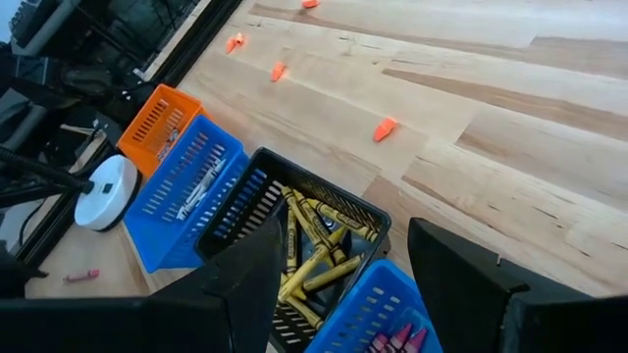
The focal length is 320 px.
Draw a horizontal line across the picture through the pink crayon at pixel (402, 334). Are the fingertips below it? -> No
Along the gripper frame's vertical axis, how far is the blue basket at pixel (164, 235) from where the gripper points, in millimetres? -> Down 138 millimetres
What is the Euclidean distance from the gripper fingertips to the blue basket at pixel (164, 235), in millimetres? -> 325 millimetres
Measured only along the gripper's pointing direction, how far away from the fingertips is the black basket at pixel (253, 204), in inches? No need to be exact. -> 7 inches
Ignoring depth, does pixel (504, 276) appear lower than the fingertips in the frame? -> Yes
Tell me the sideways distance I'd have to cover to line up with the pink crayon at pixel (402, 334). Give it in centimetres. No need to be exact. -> Right 4 centimetres
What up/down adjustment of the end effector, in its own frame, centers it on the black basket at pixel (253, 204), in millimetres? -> Down 79 millimetres
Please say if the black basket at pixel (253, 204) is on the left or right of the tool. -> Left
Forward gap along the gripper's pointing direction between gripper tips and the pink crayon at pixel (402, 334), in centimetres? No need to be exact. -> 6 centimetres
